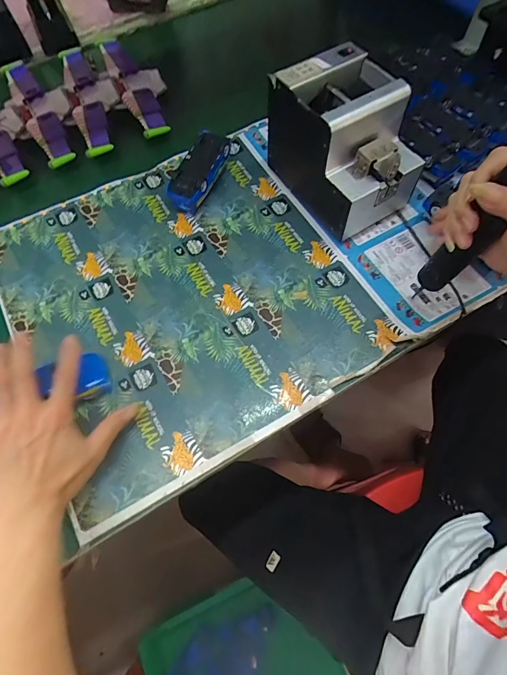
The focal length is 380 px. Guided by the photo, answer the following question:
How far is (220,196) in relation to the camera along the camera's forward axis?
583 millimetres

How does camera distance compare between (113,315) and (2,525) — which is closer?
(2,525)

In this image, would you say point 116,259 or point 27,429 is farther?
point 116,259

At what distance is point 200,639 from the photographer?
86.7 centimetres

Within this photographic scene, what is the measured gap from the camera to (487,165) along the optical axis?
0.318m

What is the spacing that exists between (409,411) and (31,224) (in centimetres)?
107.8

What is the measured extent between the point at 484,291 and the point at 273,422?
32.7cm

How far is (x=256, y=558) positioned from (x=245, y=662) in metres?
0.511

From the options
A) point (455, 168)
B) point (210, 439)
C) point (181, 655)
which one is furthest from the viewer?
point (181, 655)

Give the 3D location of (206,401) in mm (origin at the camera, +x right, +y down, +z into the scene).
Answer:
(-55, 75, 443)

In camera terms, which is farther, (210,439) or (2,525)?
(210,439)

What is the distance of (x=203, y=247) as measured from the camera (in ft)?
1.762

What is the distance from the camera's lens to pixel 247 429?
1.399ft

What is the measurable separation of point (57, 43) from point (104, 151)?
37.4cm

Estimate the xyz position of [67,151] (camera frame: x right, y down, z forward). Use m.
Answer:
(-0.300, -0.299, 0.607)

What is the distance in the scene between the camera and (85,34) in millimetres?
788

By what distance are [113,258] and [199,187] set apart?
15.8 cm

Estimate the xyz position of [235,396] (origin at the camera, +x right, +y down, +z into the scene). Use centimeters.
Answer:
(-2.1, 6.9, 44.3)

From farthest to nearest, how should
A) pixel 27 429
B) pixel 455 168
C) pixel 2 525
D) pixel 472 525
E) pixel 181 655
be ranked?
1. pixel 181 655
2. pixel 455 168
3. pixel 472 525
4. pixel 27 429
5. pixel 2 525

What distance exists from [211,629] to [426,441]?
750 millimetres

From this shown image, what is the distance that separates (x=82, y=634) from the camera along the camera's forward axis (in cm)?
92.6

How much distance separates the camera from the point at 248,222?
557 millimetres

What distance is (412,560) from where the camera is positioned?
474 mm
